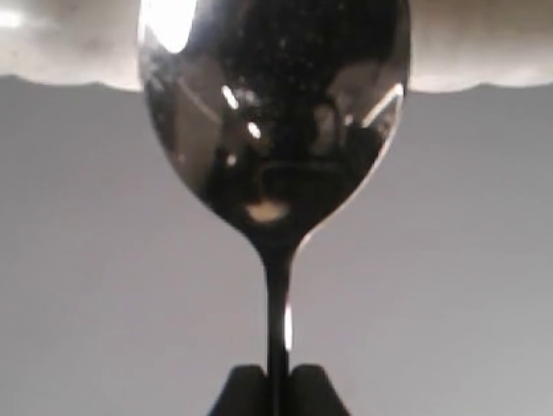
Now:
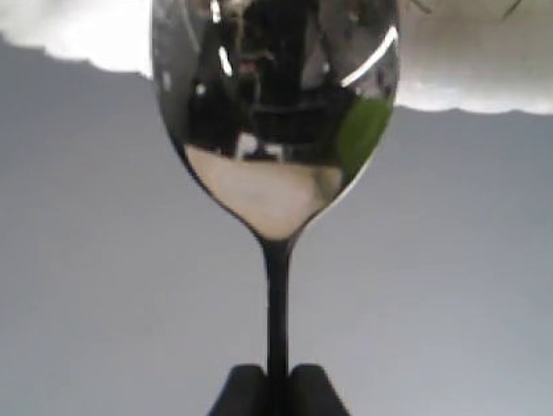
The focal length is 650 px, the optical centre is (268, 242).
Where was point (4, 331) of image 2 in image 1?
[84, 354]
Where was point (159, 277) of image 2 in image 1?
[235, 292]
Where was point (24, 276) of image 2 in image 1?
[100, 297]
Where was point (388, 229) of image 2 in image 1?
[487, 226]
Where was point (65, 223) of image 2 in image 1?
[136, 240]
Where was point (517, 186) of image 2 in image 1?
out of view
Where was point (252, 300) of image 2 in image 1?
[335, 312]
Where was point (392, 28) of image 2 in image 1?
moved
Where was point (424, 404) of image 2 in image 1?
out of view
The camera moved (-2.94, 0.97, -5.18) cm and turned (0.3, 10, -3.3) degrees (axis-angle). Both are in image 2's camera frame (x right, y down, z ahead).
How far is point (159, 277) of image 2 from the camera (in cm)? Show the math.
In image 1: (235, 292)
Lens distortion: small
Without the rotation = (235, 292) rotated by (-0.3, -10, 3.3) degrees = (116, 291)
Disparity in x = 116 − 159 = -43 px
Pixels from centre = 116 − 268 = -152 px
Depth = (focal length × move right − pixels from centre × move ahead) ÷ disparity = (650 × (-2.94) − (-152) × (-5.18)) ÷ (-43) = (-1911 − 787.36) ÷ (-43) = -2698.36 ÷ (-43) = 62.8 cm
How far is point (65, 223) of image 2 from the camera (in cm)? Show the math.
In image 1: (136, 240)
Lens distortion: small
Without the rotation = (136, 240) rotated by (-0.3, -10, 3.3) degrees = (13, 232)
Disparity in x = 13 − 65 = -52 px
Pixels from centre = 13 − 268 = -255 px
Depth = (focal length × move right − pixels from centre × move ahead) ÷ disparity = (650 × (-2.94) − (-255) × (-5.18)) ÷ (-52) = (-1911 − 1320.9) ÷ (-52) = -3231.9 ÷ (-52) = 62.2 cm
